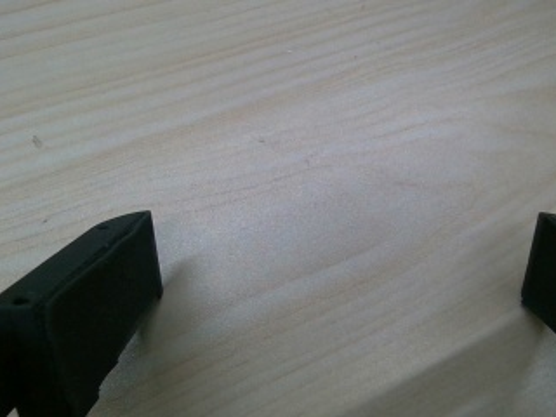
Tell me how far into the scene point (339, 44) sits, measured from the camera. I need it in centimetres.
15.4 cm
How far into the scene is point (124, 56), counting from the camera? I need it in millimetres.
154 mm
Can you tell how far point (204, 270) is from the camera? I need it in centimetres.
11.2 cm
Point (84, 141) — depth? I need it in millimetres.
134 mm
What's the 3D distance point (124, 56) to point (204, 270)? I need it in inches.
3.8 in
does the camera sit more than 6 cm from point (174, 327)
Yes
